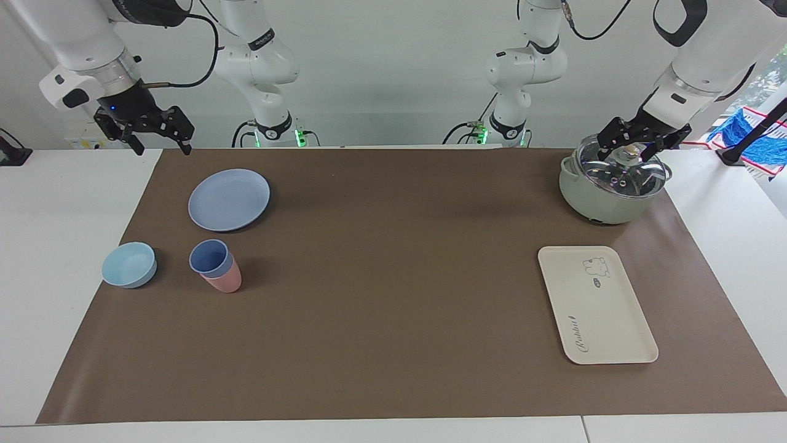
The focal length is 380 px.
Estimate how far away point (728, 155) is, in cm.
125.5
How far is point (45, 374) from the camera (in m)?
0.818
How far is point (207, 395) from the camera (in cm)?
80.3
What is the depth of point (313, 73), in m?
1.699
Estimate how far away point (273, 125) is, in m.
1.268
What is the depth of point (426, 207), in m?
1.106
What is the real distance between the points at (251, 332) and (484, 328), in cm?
54.9
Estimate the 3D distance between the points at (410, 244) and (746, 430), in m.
0.819
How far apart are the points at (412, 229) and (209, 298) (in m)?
0.548
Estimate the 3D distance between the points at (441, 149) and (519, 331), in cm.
62.7
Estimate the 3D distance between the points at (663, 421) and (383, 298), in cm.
65.1
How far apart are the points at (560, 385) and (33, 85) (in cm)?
234.1
